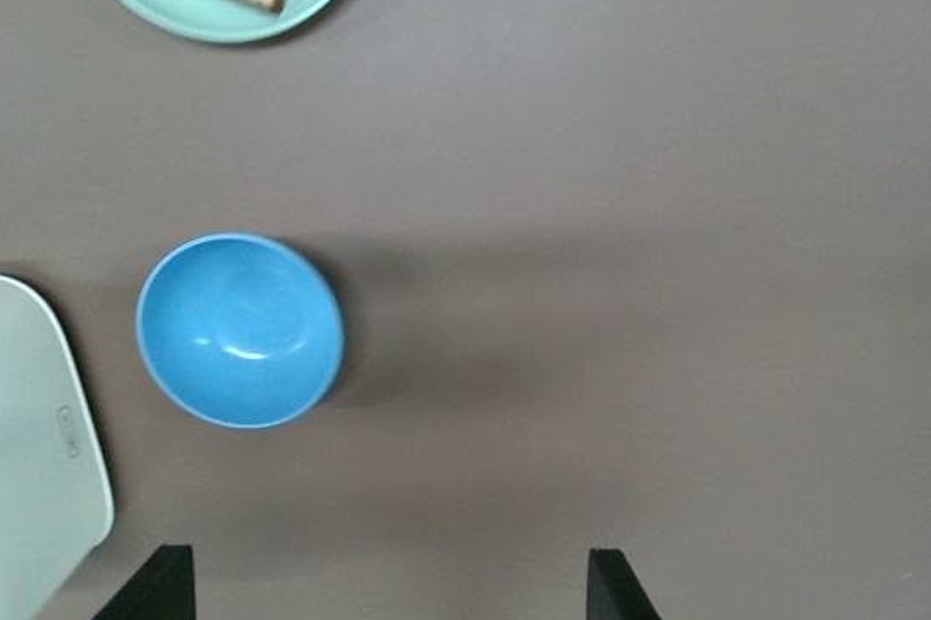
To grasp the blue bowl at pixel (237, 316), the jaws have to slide left.
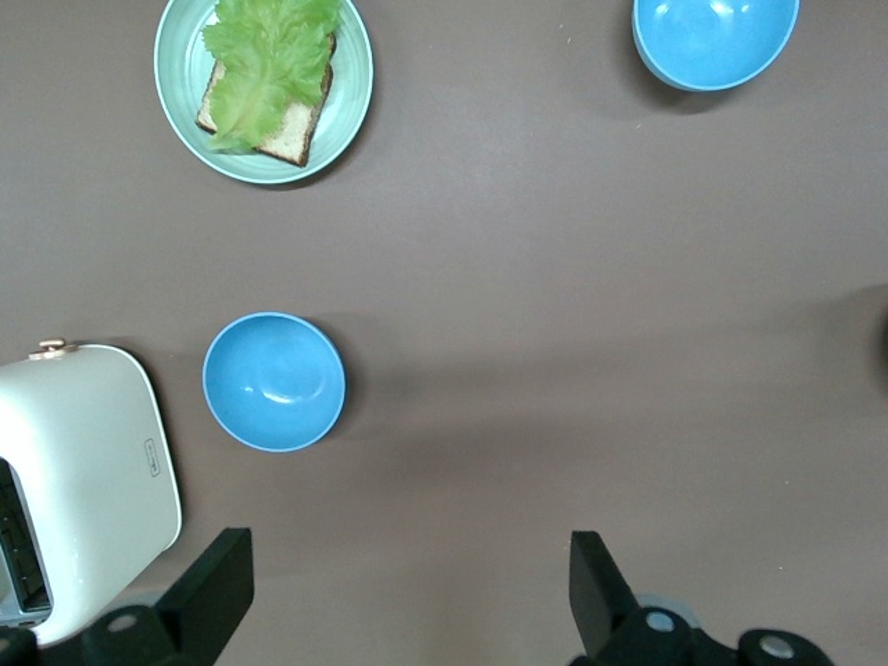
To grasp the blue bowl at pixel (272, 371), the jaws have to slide left.
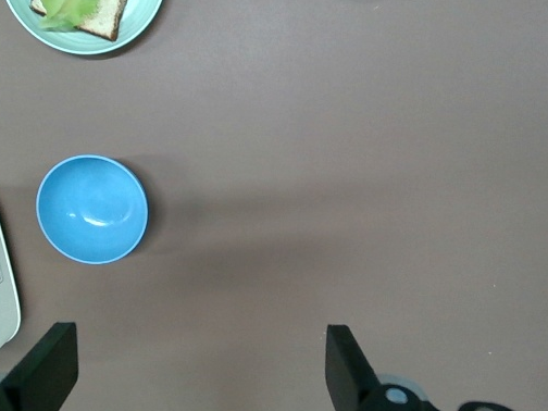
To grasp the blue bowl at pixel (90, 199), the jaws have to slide left.
